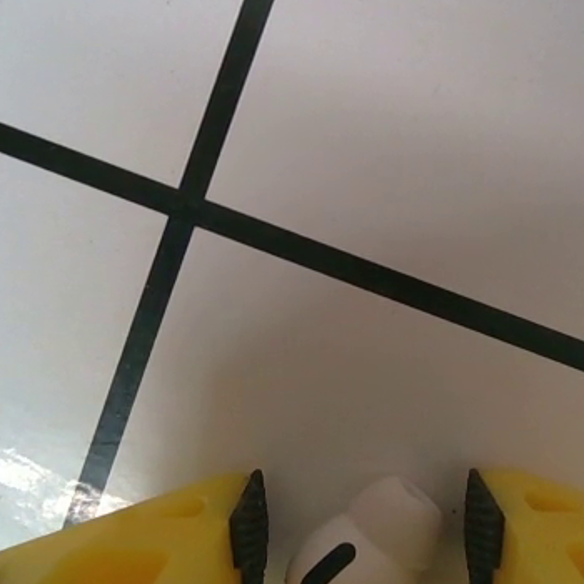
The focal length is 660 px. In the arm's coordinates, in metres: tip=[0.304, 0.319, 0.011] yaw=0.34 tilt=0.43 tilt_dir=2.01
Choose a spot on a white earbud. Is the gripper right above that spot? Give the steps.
White earbud: pixel (354, 561)
Going straight down, the gripper lands at: (364, 507)
Gap right in the image ≈ -0.001 m
Gap up in the image ≈ -0.007 m
Image right, in the arm's axes = (cos(yaw), sin(yaw)) = (cos(0.34), sin(0.34)) = (0.943, 0.333)
Image up, in the arm's axes = (-sin(yaw), cos(yaw)) = (-0.333, 0.943)
Move = gap right * image right + gap up * image up = -0.001 * (0.943, 0.333) + (-0.007) * (-0.333, 0.943) = (0.001, -0.007) m
Target = tip + move = (0.304, 0.319) + (0.001, -0.007) = (0.305, 0.312) m
Length of the move = sqrt(0.001^2 + (-0.007)^2) = 0.007 m
Lined up (within 0.02 m)? 0.007 < 0.02, so yes
